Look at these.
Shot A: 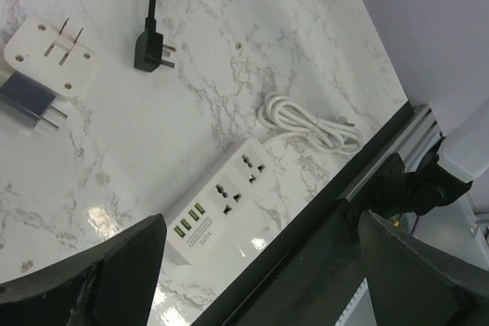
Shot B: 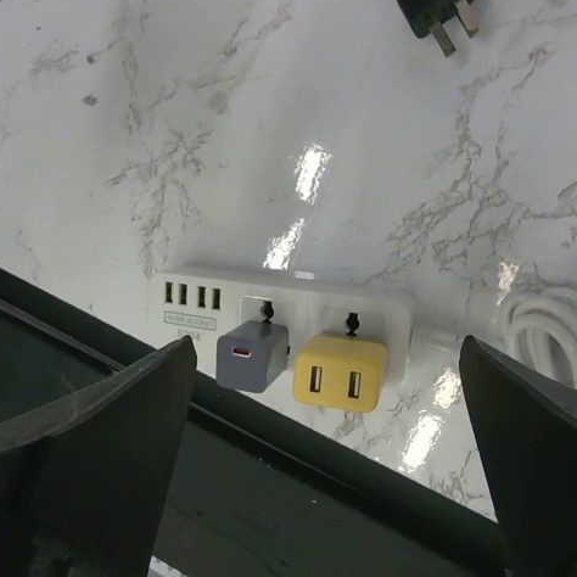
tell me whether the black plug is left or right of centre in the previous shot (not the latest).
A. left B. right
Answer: A. left
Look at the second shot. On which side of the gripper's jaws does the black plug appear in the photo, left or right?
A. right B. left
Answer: A. right
